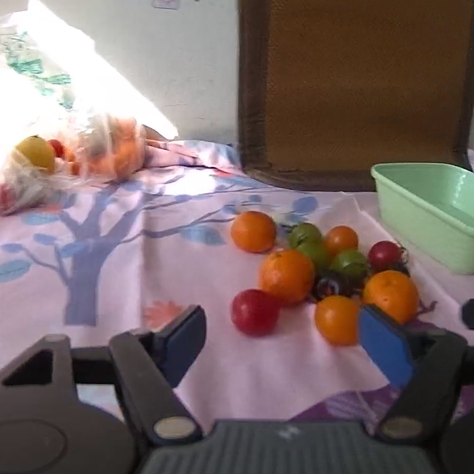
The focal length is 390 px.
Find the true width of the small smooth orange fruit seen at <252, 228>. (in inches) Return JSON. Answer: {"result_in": 1.5}
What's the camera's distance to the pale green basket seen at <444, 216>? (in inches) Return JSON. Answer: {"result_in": 12.2}
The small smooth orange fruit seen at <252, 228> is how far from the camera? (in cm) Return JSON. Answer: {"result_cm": 30.6}
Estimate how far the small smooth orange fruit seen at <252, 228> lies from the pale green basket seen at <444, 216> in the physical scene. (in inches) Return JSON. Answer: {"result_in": 6.4}
